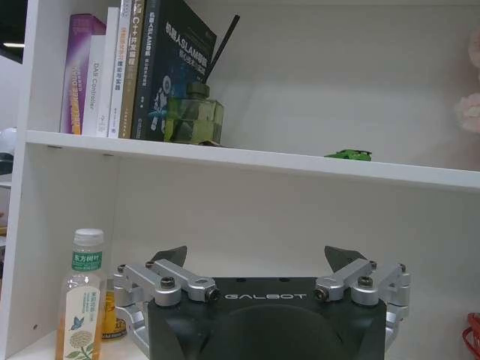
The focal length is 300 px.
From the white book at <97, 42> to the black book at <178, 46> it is 13 cm.
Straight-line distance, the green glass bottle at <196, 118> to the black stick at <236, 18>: 19 cm.
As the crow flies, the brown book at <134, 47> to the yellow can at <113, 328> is 47 cm.
